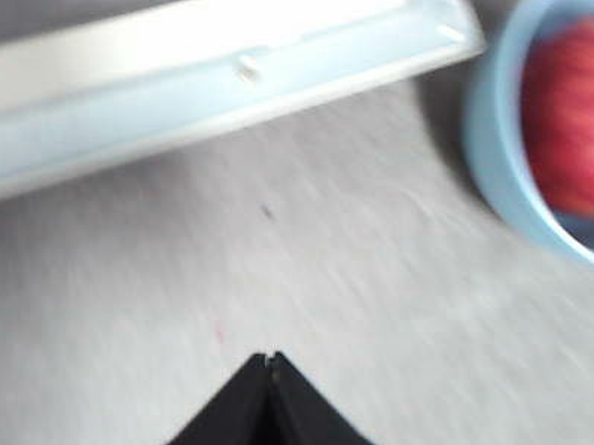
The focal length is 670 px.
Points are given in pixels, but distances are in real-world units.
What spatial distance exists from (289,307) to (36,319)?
0.299ft

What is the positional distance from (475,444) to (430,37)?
0.549 ft

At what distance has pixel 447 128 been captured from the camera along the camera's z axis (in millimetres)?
287

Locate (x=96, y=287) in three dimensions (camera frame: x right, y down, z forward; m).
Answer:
(-0.071, 0.023, 0.235)

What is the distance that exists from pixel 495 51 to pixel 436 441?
15.2 cm

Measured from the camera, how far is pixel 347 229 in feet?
0.880

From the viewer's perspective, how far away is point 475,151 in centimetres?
26.0

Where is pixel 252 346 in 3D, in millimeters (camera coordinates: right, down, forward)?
(-17, 46, 251)

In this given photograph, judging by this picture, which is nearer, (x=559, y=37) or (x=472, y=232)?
(x=559, y=37)

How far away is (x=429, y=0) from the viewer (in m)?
0.288

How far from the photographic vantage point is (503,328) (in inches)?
11.31

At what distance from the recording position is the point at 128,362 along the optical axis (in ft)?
0.774

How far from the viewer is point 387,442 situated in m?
0.265

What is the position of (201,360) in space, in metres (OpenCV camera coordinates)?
(-0.035, 0.051, 0.245)

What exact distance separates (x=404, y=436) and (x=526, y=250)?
0.312ft

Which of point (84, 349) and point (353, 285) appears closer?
point (84, 349)

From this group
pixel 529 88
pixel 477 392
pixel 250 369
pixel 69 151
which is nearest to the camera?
pixel 250 369

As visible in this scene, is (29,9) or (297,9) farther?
(297,9)

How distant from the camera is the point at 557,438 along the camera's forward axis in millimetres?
290

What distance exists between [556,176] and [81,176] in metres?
0.173

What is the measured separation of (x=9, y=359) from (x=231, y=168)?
10.3 centimetres

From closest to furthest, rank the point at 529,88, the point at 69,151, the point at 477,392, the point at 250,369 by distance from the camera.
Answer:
the point at 250,369, the point at 69,151, the point at 529,88, the point at 477,392

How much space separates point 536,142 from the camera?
10.04 inches
